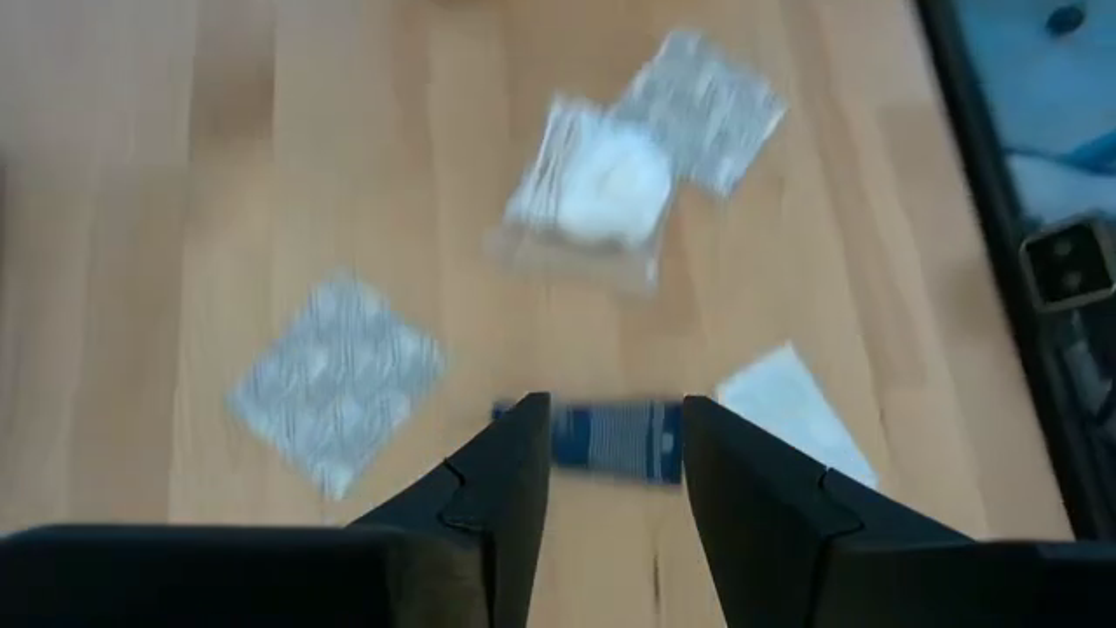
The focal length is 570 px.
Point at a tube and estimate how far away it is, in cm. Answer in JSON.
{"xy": [611, 436], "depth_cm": 28.3}
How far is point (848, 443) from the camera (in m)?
0.305
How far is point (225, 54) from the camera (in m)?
0.341
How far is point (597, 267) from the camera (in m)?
0.322
